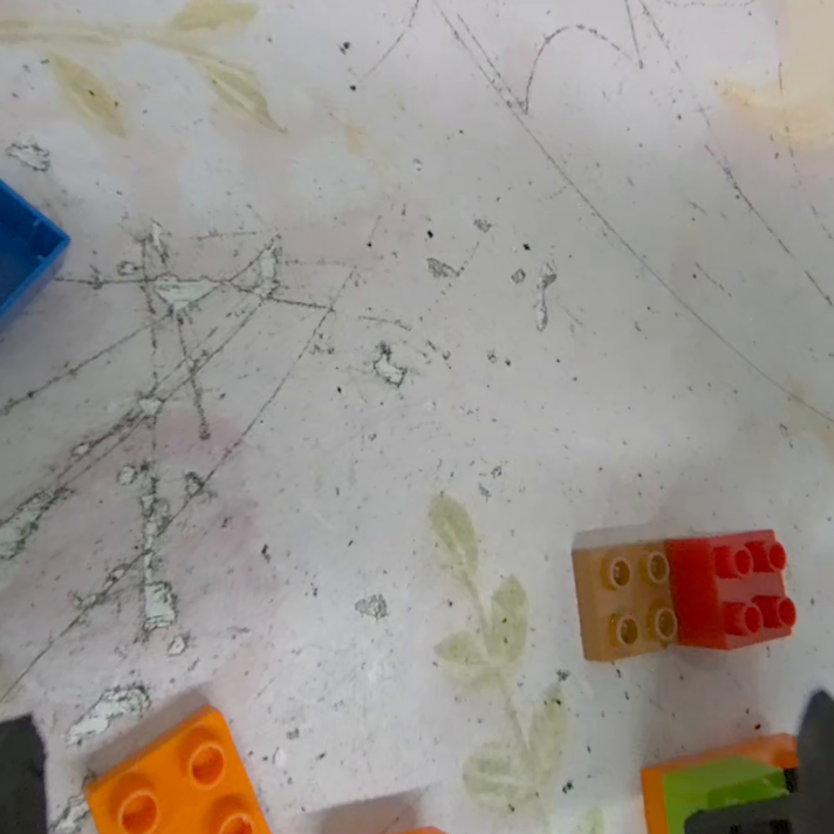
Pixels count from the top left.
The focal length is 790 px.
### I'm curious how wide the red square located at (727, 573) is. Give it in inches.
1.4

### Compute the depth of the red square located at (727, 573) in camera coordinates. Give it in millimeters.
245

